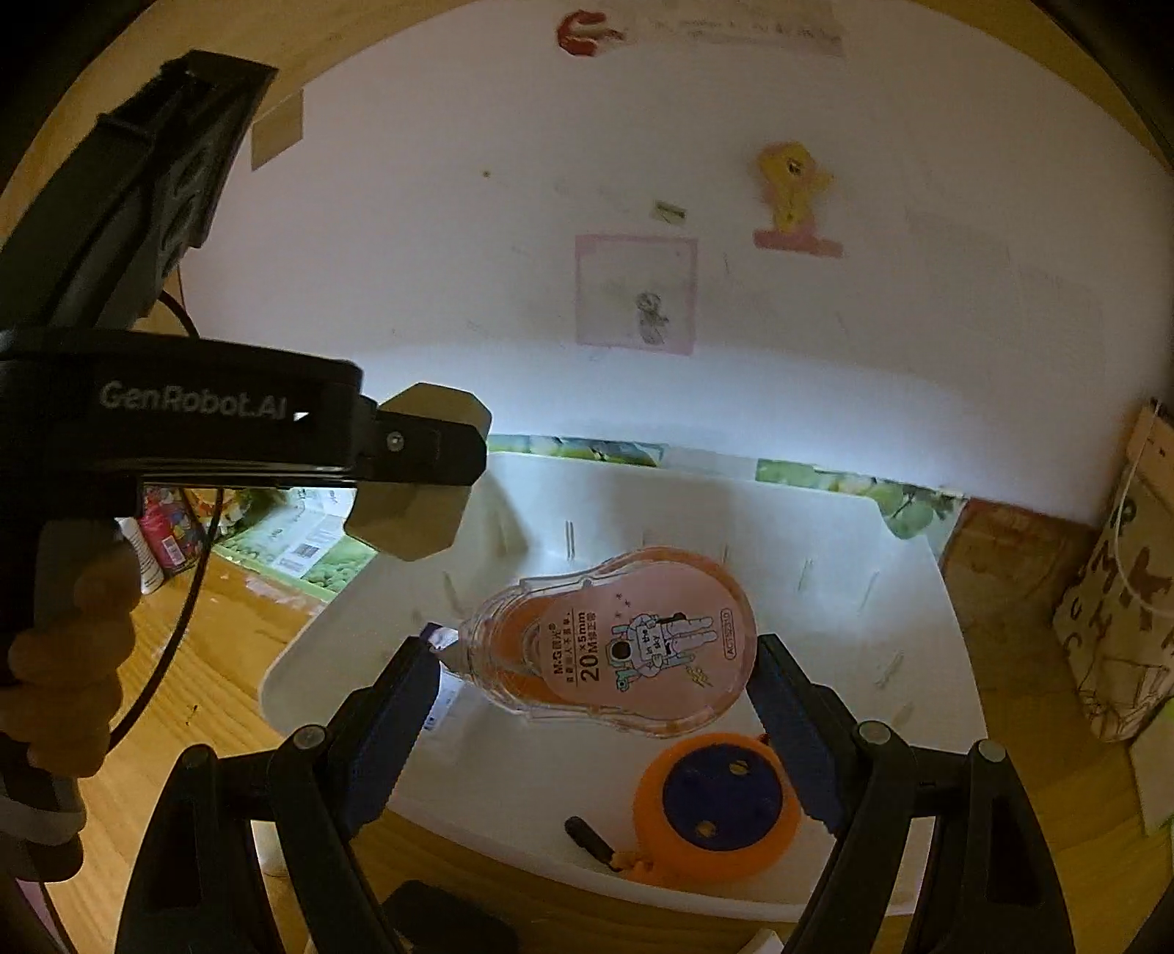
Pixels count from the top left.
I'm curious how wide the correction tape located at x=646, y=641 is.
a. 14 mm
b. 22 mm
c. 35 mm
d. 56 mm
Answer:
c
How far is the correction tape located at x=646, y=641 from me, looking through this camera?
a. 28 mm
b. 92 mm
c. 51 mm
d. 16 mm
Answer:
b
